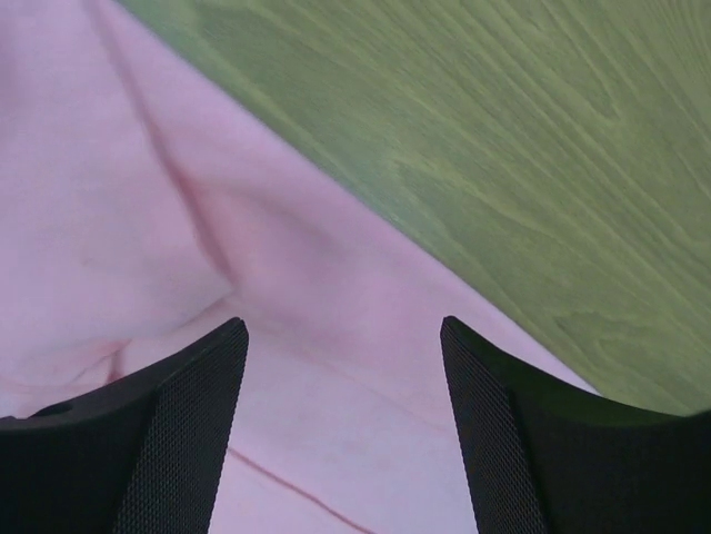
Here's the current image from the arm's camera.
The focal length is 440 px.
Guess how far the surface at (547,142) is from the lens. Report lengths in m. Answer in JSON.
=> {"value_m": 0.228}
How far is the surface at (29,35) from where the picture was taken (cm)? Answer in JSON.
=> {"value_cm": 14.9}
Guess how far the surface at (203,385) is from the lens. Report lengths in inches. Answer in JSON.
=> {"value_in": 4.3}
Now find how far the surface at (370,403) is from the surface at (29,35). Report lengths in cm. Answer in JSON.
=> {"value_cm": 20.9}
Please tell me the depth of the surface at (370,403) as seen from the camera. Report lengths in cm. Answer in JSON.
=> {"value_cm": 23.1}
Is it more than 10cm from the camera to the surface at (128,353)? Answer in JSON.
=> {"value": true}
